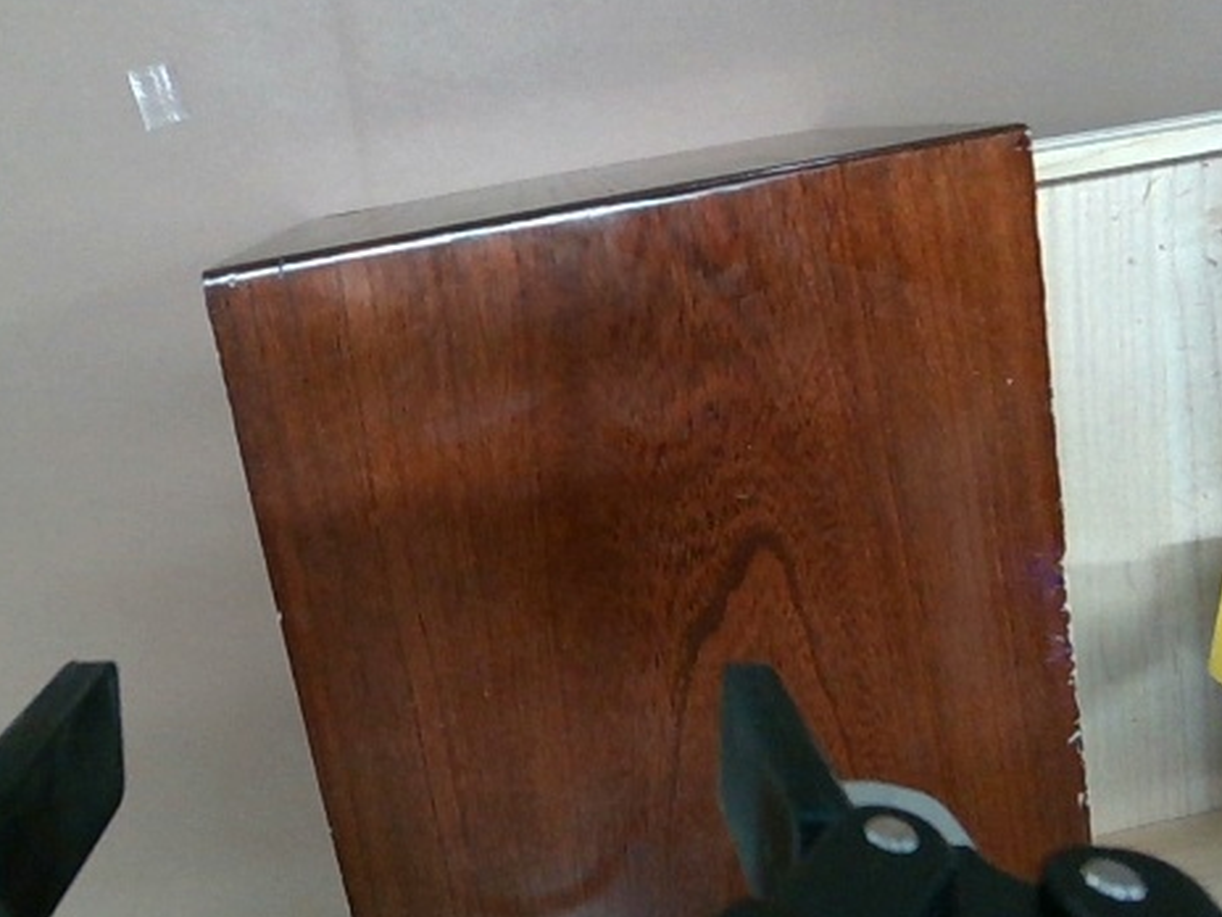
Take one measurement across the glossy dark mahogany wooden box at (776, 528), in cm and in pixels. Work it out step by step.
Real size ≈ 25.2 cm
Edges: (284, 618), (1053, 479)
Size in pixels = sqrt((1053 - 284)^2 + (618 - 479)^2) = 781 px
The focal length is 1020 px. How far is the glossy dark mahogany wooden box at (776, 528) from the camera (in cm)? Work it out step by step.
Depth = focal length * real size / size in pixels = 1020 * 25.2 / 781 = 32.9 cm
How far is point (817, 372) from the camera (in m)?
0.319
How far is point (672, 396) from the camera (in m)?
0.319
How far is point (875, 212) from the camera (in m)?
0.311
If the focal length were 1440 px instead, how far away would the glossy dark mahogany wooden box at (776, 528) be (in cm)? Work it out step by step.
Depth = focal length * real size / size in pixels = 1440 * 25.2 / 781 = 46.5 cm
